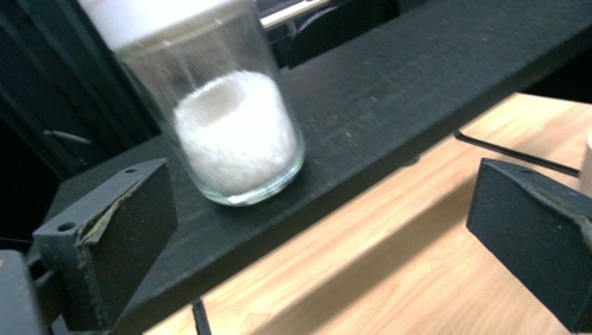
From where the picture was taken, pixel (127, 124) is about 1757 mm away.
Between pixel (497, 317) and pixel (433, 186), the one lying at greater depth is pixel (433, 186).
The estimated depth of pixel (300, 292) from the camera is 294 mm.
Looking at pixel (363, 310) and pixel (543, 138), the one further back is pixel (543, 138).
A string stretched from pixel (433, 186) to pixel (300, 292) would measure 192 mm.
